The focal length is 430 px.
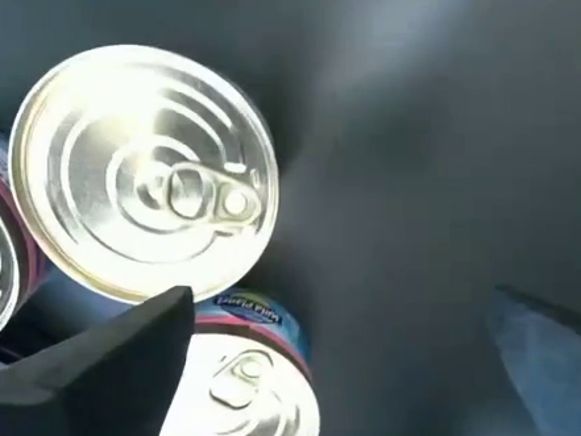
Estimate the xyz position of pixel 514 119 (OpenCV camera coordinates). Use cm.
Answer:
(9.4, -4.1, 17.5)

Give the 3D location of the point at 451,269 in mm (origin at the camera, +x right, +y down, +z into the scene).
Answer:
(77, 24, 199)

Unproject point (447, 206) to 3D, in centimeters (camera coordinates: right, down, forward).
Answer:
(7.0, -0.5, 18.8)

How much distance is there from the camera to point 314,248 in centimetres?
19.6

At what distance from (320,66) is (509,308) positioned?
116 mm

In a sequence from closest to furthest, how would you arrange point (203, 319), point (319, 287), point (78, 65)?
point (78, 65) → point (203, 319) → point (319, 287)

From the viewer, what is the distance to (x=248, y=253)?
5.74 inches

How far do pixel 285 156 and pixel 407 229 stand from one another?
0.065 meters

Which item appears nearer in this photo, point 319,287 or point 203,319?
point 203,319

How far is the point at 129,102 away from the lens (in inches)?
5.27

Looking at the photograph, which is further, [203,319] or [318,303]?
[318,303]

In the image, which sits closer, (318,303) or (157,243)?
(157,243)

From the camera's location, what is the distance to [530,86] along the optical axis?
170mm

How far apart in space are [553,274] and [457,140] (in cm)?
8.5

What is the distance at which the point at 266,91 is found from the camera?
173 millimetres

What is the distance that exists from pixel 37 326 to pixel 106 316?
3.4 centimetres

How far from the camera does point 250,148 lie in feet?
0.440

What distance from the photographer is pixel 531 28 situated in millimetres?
163

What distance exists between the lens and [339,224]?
0.192 meters

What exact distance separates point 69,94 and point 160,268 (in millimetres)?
63

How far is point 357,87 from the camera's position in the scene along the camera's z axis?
172 mm

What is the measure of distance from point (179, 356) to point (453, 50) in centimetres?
14.9

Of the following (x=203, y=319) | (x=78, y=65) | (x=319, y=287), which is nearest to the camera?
(x=78, y=65)
